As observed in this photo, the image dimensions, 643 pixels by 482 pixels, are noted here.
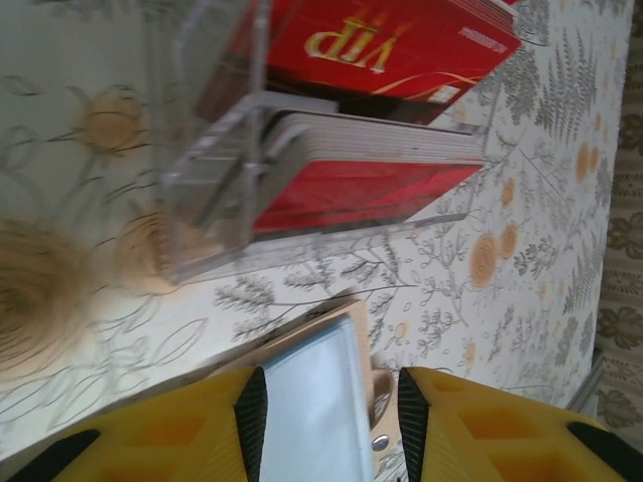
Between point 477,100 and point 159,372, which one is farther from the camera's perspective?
point 477,100

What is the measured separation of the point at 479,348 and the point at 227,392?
10.07 inches

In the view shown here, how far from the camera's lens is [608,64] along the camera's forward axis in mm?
410

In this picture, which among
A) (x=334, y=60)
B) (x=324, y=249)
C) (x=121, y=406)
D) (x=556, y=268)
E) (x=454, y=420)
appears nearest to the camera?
(x=454, y=420)

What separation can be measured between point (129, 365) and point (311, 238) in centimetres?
8.0

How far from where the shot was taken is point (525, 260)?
32.7 centimetres

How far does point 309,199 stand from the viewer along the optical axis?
106mm

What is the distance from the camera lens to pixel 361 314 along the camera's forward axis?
0.589ft

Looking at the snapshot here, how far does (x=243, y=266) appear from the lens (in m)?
0.142

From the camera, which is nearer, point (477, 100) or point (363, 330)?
point (363, 330)

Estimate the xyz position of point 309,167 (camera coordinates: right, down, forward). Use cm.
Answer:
(-0.3, -1.7, 9.0)

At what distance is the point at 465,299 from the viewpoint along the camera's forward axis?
0.862 ft

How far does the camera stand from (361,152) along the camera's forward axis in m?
0.098

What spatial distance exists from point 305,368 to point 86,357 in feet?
0.280

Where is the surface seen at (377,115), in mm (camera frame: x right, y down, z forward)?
(17, -42, 130)

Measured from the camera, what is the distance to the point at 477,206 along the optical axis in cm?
25.6

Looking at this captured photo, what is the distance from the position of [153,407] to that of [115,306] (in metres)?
0.053

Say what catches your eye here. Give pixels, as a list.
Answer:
- clear stand (206, 176)
